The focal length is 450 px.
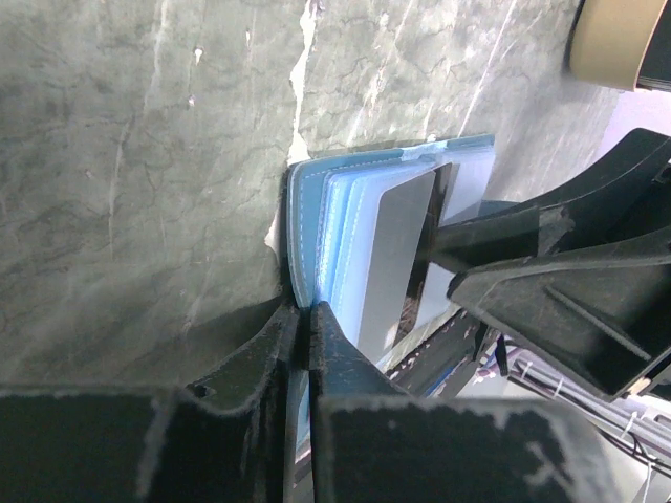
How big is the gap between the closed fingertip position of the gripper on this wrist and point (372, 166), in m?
0.051

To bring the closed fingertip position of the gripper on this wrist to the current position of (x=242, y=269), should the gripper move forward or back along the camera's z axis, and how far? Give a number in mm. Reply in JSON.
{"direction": "back", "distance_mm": 23}

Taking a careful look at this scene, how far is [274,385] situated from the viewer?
0.082m

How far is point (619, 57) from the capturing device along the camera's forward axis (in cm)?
27.2

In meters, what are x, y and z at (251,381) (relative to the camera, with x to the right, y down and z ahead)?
(-0.015, 0.024, 0.082)

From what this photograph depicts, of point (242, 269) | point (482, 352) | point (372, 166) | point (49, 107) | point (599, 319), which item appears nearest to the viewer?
point (49, 107)

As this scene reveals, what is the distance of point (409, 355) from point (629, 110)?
548mm

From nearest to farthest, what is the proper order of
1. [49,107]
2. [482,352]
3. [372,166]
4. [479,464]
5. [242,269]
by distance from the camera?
[479,464]
[49,107]
[242,269]
[372,166]
[482,352]

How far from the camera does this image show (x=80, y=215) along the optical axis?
83mm

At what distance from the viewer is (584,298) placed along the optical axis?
6.84 inches

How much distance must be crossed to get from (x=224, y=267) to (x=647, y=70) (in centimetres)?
37.6

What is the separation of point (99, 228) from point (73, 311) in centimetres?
1.8

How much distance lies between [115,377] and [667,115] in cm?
71.9

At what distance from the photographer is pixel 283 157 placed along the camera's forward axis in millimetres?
121

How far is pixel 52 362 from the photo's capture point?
0.090 meters

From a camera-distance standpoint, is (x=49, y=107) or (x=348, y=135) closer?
(x=49, y=107)

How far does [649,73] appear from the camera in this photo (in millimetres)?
346

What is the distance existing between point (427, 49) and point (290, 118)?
0.069m

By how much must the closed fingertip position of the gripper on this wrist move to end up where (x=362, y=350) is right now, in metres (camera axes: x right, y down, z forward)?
(0.020, 0.022, 0.034)

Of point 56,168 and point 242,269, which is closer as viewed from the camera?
point 56,168

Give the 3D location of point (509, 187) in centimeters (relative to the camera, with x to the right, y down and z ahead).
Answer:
(12.0, -4.5, 31.5)

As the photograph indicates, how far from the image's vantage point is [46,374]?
90mm

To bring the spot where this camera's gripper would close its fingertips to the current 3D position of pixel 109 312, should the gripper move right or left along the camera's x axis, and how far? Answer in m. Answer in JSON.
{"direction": "left", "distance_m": 0.040}

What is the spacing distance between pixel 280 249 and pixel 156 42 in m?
0.068

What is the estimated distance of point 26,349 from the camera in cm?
8.5

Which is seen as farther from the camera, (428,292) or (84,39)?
(428,292)

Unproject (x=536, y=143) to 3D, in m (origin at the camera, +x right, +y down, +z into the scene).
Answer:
(0.144, -0.078, 0.326)
